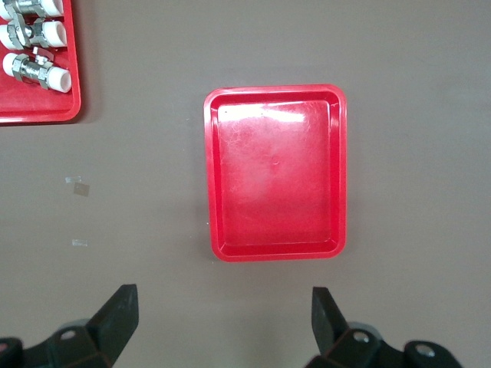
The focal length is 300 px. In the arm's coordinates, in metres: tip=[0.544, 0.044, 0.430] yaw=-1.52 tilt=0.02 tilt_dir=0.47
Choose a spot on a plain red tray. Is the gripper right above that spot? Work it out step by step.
Plain red tray: pixel (275, 138)
Spot straight below the gripper: (241, 193)
Offset right in the picture ≈ 0.067 m
Offset up in the picture ≈ 0.109 m
Picture right, in the arm's axes = (cos(yaw), sin(yaw)) = (cos(-1.52), sin(-1.52)) = (0.051, -0.999)
Picture up, in the arm's axes = (-sin(yaw), cos(yaw)) = (0.999, 0.051)
Move = offset right × picture right + offset up × picture up = 0.067 × (0.051, -0.999) + 0.109 × (0.999, 0.051) = (0.112, -0.061) m
Goal = tip + move = (0.544, 0.044) + (0.112, -0.061) = (0.656, -0.017) m
Distance to move = √(0.112² + (-0.061)²) = 0.128 m
Lined up (within 0.02 m)? 0.128 ≥ 0.02, so no
